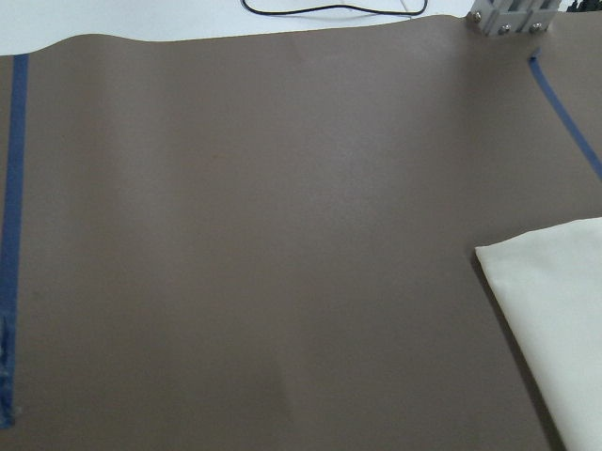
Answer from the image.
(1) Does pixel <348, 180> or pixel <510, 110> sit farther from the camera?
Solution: pixel <510, 110>
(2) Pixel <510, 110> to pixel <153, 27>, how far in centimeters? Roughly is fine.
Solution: roughly 39cm
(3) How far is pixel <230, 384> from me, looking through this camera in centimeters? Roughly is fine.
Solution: That's 22cm.
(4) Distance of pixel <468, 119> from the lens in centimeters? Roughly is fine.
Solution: 33cm.
